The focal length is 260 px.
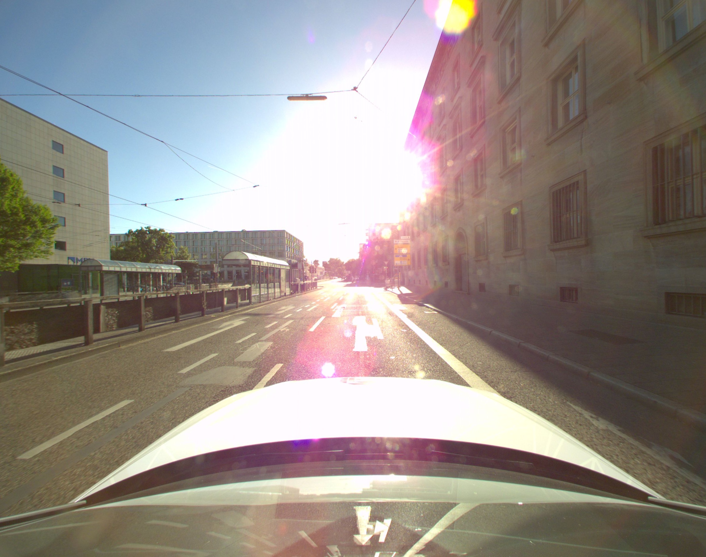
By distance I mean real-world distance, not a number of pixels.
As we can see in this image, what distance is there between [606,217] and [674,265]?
2.23m

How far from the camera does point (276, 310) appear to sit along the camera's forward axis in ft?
41.0

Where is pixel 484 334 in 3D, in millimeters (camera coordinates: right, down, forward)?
(3372, 1517, 7029)

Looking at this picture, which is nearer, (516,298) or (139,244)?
(516,298)

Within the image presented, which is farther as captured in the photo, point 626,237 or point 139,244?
point 139,244

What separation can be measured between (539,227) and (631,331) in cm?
608

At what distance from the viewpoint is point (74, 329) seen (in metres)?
5.62

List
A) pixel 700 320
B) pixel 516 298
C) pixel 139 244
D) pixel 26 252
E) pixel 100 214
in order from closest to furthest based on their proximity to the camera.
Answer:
pixel 700 320, pixel 516 298, pixel 26 252, pixel 100 214, pixel 139 244

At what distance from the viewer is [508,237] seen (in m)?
13.2

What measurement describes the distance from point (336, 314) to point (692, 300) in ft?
32.8

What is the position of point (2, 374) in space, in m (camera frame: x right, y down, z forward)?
(-5.47, 1.49, 4.07)

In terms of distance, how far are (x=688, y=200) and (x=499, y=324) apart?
481 cm

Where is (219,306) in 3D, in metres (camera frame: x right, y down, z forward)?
(-5.99, 1.25, 11.45)

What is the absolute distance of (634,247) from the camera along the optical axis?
717cm

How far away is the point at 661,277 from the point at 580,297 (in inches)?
98.4

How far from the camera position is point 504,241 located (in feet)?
44.3

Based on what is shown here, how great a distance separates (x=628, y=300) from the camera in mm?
7386

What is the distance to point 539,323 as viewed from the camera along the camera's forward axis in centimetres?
735

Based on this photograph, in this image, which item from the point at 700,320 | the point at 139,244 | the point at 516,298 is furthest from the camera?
the point at 139,244

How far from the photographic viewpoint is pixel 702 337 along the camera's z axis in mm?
5174

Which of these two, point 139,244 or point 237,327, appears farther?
point 139,244

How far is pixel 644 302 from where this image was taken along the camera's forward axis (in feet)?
22.9

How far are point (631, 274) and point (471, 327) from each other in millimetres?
4447
